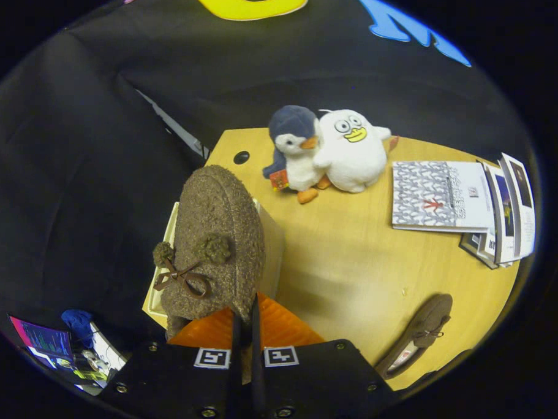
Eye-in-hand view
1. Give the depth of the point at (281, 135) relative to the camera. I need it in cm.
33.8 cm
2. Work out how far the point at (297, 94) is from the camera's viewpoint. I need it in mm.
551 mm
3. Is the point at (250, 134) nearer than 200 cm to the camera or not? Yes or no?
yes
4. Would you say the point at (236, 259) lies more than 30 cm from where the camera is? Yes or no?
no
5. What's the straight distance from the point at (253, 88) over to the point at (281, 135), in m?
0.397 m
